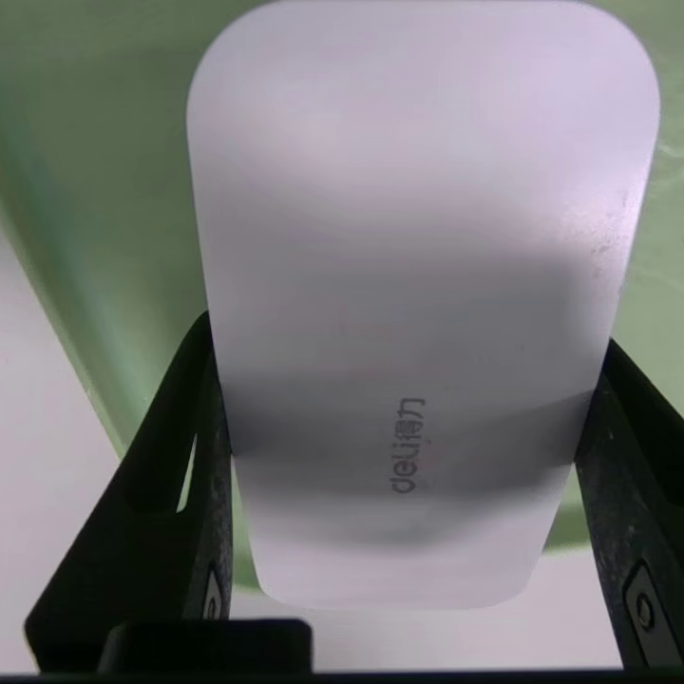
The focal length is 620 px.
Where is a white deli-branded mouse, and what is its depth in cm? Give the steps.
Position in the image: (419, 314)
Opposite edges: (208, 304), (617, 304)
Size in the image = 617 - 208 = 409 px
Physical size ~ 6.8 cm
Depth = focal length * physical size / size in the image = 620 * 6.8 / 409 = 10.3 cm
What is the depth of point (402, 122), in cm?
8.6
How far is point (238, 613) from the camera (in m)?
0.233
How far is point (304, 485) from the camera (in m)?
0.126
